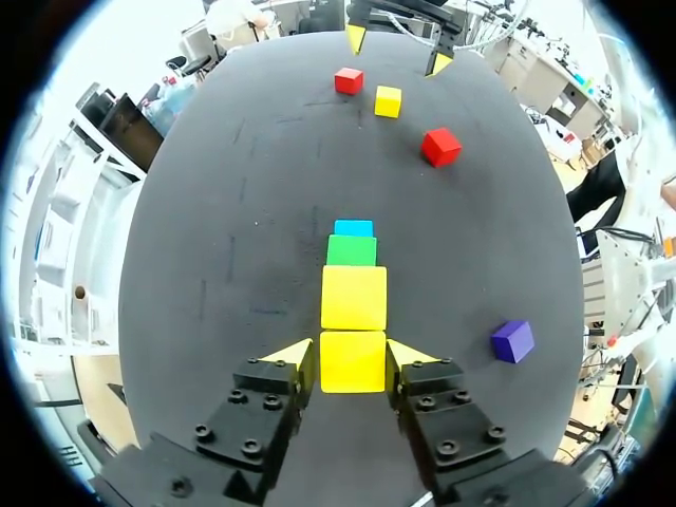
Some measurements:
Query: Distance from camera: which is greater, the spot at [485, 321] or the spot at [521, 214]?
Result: My answer is the spot at [521, 214].
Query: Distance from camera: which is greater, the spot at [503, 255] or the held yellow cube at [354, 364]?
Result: My answer is the spot at [503, 255].
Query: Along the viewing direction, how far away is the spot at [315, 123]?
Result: I'd estimate 241 millimetres.
